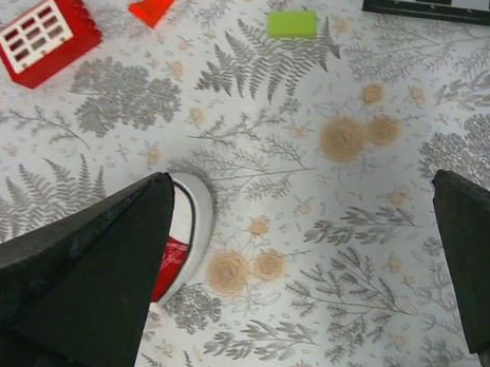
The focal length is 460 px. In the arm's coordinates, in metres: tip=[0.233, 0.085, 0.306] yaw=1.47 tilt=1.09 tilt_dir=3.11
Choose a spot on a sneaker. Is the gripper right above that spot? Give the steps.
Sneaker: at (192, 211)
Going straight down, the gripper lands at: (344, 211)
Offset right in the image ≈ -0.137 m
Offset up in the image ≈ -0.001 m
Image right, in the arm's axes = (cos(yaw), sin(yaw)) = (cos(1.47), sin(1.47)) = (0.101, 0.995)
Image up, in the arm's axes = (-sin(yaw), cos(yaw)) = (-0.995, 0.101)
Move = offset right * image right + offset up * image up = -0.137 * (0.101, 0.995) + (-0.001) * (-0.995, 0.101) = (-0.013, -0.136) m
Target = tip + move = (0.233, 0.085) + (-0.013, -0.136) = (0.220, -0.051) m
Length of the move = sqrt((-0.013)^2 + (-0.136)^2) = 0.137 m
Lined up (within 0.02 m)? 0.137 >= 0.02, so no
